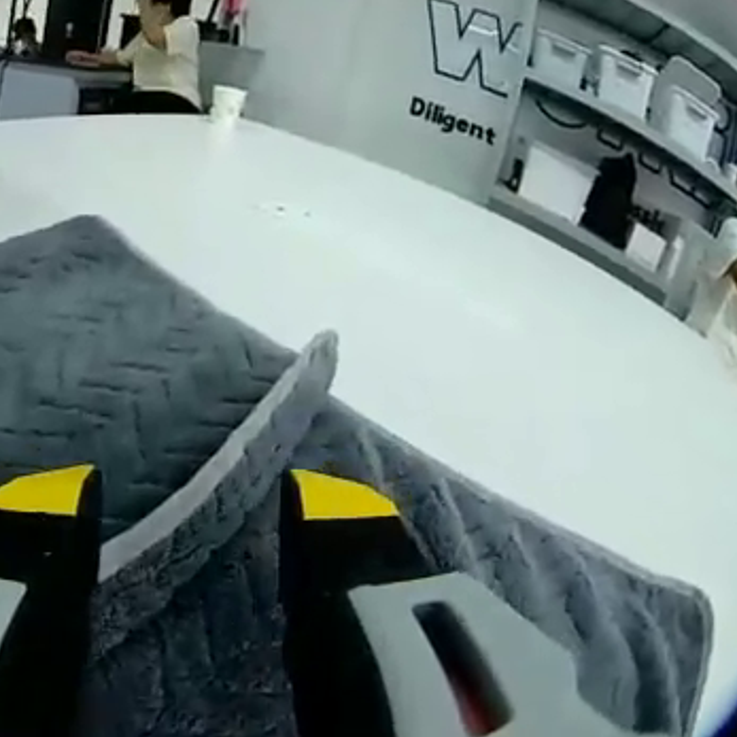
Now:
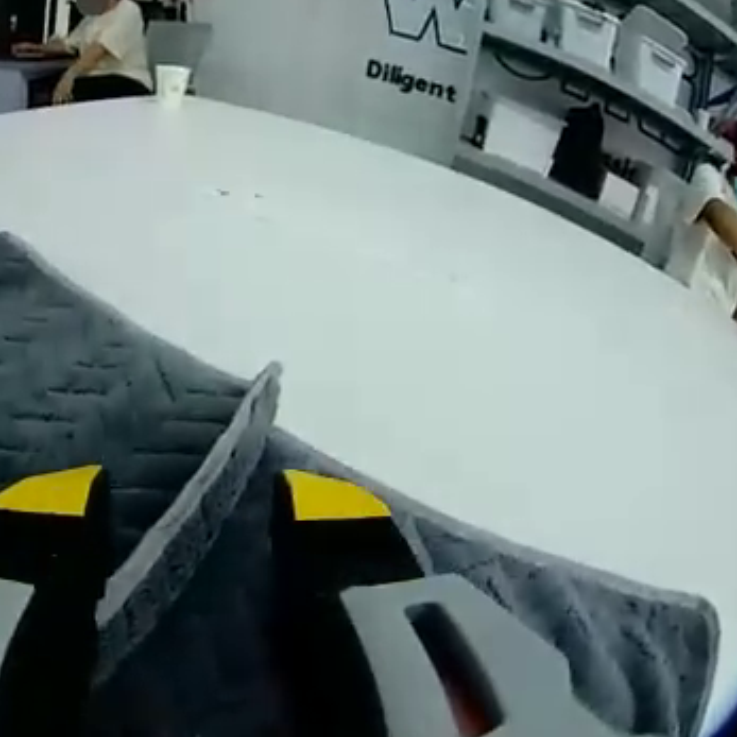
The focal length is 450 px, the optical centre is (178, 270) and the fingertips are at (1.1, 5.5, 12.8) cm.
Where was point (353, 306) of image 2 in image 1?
[392, 318]
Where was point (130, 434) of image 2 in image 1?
[218, 386]
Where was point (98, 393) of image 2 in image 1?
[189, 353]
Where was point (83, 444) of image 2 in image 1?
[176, 393]
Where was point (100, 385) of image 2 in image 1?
[192, 346]
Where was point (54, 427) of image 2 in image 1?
[151, 378]
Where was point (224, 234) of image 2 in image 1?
[274, 247]
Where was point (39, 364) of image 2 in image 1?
[135, 326]
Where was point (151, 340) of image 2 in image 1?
[232, 318]
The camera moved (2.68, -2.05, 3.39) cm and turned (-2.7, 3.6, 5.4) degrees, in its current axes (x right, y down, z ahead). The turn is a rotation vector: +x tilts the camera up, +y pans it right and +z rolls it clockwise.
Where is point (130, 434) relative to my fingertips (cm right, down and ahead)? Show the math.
Same point in image 1: (218, 386)
Lens distortion: small
With the camera's turn undone = (218, 386) rotated by (2.7, -3.6, -5.4) degrees = (199, 360)
Shift in y = 360 - 434 = -74 px
Pixels from centre = 360 - 270 = 90 px
Depth = (focal length × move down - pixels from centre × move ahead) / shift = (450 × (-2.05) - 90 × 3.39) / (-74) = (-922.5 - 305.1) / (-74) = -1227.6 / (-74) = 16.6 cm
Right of the camera ≈ -1.9 cm
Down from the camera ≈ 6.4 cm
From the fingertips = (right, down, depth) - fingertips = (-1.9, 6.4, 16.6) - (1.1, 5.5, 12.8) = (-3.0, 0.9, 3.8) cm
Between the fingers? no
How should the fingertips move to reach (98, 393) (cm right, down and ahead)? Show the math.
Same point in image 1: (189, 353)
Lens distortion: small
With the camera's turn undone = (189, 353) rotated by (2.7, -3.6, -5.4) degrees = (167, 331)
Shift in x = 167 - 98 = 69 px
Pixels from centre = 167 - 178 = -11 px
Depth = (focal length × move right - pixels from centre × move ahead) / shift = (450 × 2.68 - (-11) × 3.39) / 69 = (1206 - (-37.29)) / 69 = 1243.29 / 69 = 18.0 cm
Right of the camera ≈ -3.3 cm
Down from the camera ≈ 5.2 cm
From the fingertips = (right, down, depth) - fingertips = (-3.3, 5.2, 18.0) - (1.1, 5.5, 12.8) = (-4.4, -0.3, 5.2) cm
Between the fingers? no
